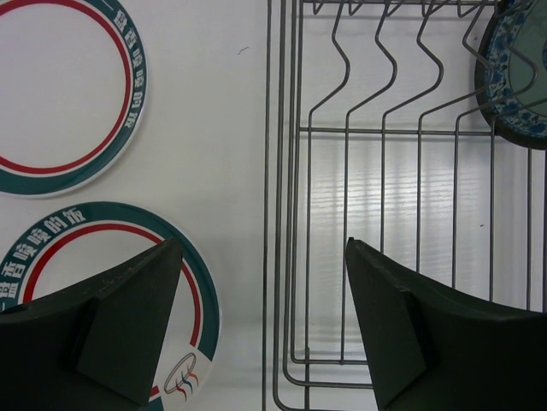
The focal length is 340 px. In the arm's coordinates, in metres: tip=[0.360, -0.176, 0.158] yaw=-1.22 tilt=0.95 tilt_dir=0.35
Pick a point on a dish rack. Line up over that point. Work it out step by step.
Dish rack: at (385, 154)
Going straight down, the gripper lands at: (268, 240)
Offset right in the image ≈ 0.104 m
Offset up in the image ≈ 0.074 m
Image right, in the arm's axes = (cos(yaw), sin(yaw)) = (cos(-1.22), sin(-1.22)) = (0.344, -0.939)
Image up, in the arm's axes = (-sin(yaw), cos(yaw)) = (0.939, 0.344)
Move = offset right × image right + offset up × image up = 0.104 × (0.344, -0.939) + 0.074 × (0.939, 0.344) = (0.105, -0.072) m
New position = tip + move = (0.360, -0.176) + (0.105, -0.072) = (0.465, -0.248) m
Length of the move = √(0.105² + (-0.072)²) = 0.127 m
Lined up to begin with (within 0.02 m)? 0.127 ≥ 0.02, so no
